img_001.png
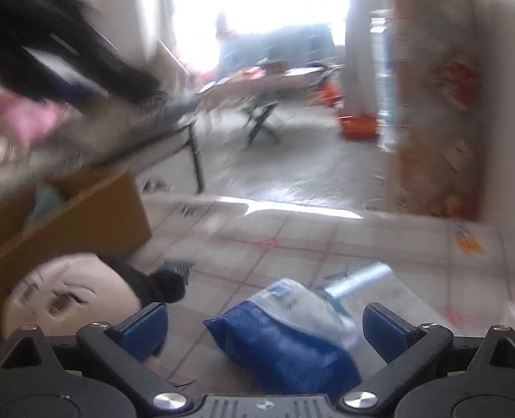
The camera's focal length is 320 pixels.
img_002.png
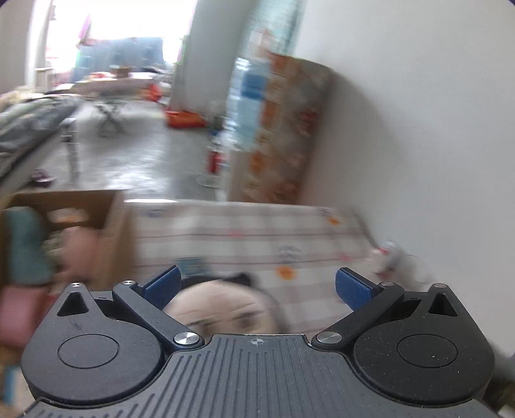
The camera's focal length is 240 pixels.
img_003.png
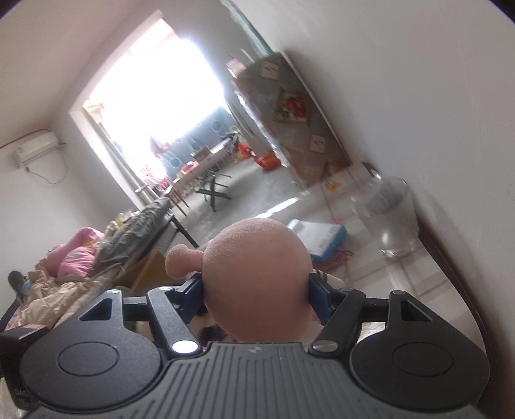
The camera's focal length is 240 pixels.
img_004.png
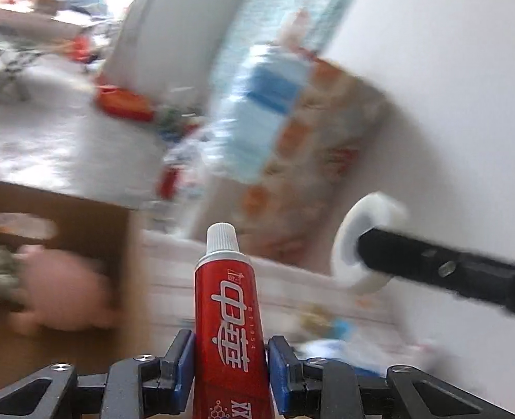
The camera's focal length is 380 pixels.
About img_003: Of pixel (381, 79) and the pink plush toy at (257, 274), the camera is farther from pixel (381, 79).
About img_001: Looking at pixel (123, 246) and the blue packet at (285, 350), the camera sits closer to the blue packet at (285, 350).
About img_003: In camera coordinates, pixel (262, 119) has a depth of 0.75 metres.
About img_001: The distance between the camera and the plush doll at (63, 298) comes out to 0.20 metres.
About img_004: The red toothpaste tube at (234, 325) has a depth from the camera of 0.13 metres.
